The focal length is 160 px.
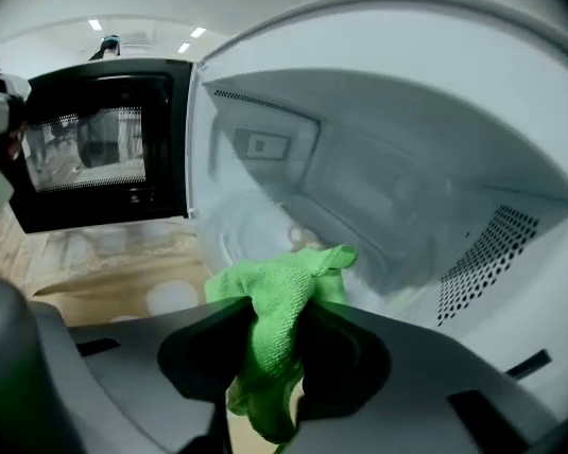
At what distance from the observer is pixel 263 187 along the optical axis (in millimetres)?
341

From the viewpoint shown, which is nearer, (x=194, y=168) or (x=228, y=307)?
(x=228, y=307)

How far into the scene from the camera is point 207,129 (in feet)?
0.64

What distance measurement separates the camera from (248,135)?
0.25 metres

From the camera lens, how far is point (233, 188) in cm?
28.8

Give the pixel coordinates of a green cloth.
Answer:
(277, 291)

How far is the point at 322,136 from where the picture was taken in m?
0.33

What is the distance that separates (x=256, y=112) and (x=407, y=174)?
0.914 feet

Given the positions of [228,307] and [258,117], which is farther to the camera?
[258,117]

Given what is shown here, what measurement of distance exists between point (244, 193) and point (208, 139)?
12.5 centimetres

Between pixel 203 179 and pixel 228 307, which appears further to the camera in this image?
pixel 203 179

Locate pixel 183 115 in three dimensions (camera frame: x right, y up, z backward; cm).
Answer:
(-13.5, 15.1, -16.6)

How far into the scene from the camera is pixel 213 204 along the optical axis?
26.6cm

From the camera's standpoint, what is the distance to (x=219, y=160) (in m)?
0.24

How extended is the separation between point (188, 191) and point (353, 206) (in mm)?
328

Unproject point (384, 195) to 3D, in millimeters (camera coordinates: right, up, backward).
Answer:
(196, 59, -282)

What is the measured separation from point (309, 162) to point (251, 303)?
365 mm

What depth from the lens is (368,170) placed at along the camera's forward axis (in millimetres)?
291
